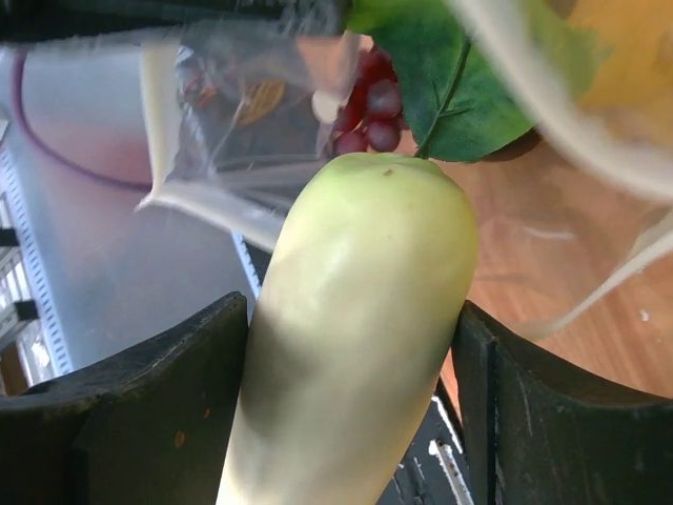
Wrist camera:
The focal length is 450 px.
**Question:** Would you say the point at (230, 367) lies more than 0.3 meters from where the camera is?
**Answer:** No

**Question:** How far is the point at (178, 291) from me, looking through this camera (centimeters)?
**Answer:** 47.8 centimeters

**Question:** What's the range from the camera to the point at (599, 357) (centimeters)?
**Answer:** 26.4 centimeters

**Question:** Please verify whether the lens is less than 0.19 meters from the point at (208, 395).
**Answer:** Yes

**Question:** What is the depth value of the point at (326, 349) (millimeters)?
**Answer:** 114 millimeters

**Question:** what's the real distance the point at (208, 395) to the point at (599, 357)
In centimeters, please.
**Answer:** 24.7 centimeters

